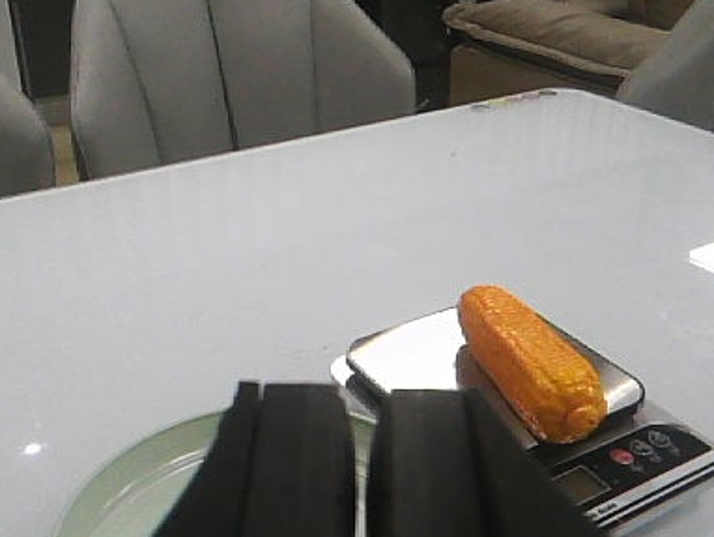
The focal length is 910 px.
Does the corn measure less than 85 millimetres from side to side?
yes
